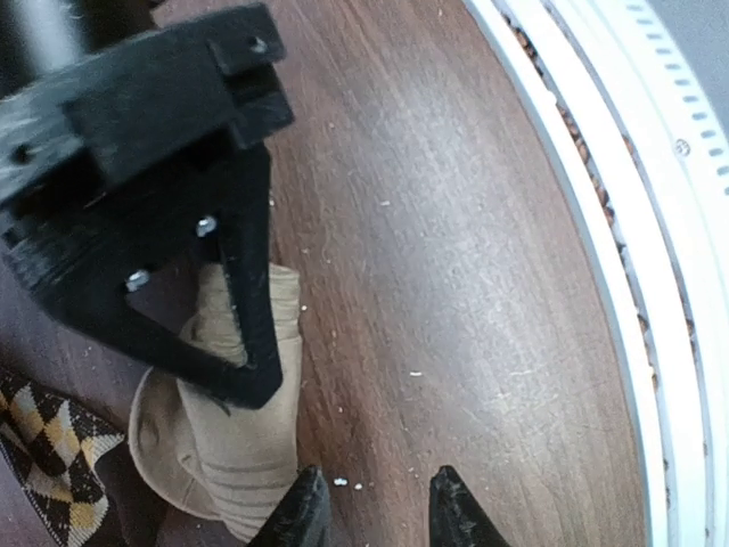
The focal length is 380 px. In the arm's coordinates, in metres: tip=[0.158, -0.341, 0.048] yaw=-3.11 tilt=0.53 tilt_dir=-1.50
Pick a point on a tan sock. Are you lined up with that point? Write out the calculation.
Tan sock: at (221, 466)
Spot straight below the gripper: (381, 438)
Gap right in the image ≈ -0.054 m
Gap up in the image ≈ -0.006 m
Image right, in the arm's axes = (cos(yaw), sin(yaw)) = (cos(-3.11), sin(-3.11)) = (-1.000, -0.032)
Image up, in the arm's axes = (-sin(yaw), cos(yaw)) = (0.032, -1.000)
Move = gap right × image right + gap up × image up = -0.054 × (-1.000, -0.032) + (-0.006) × (0.032, -1.000) = (0.054, 0.008) m
New position = tip + move = (0.158, -0.341) + (0.054, 0.008) = (0.212, -0.333) m
Length of the move = √(0.054² + 0.008²) = 0.055 m
Lined up (within 0.02 m)? 0.055 ≥ 0.02, so no
